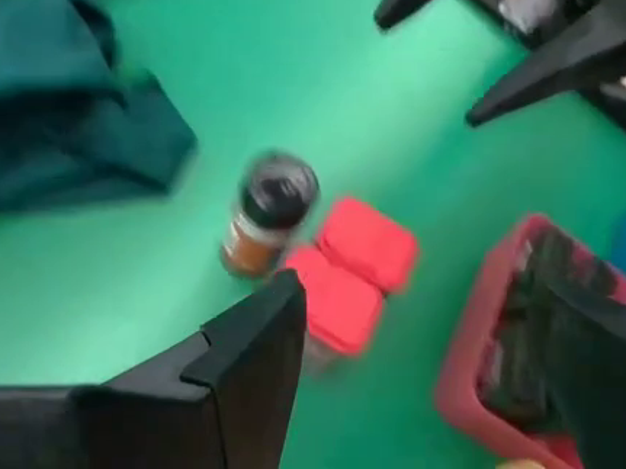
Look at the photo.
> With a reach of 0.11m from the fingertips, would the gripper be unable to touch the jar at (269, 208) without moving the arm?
Yes
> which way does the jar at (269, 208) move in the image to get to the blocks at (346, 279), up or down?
Down
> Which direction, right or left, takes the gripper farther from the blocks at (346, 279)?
Right
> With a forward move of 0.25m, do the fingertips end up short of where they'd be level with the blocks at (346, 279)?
No
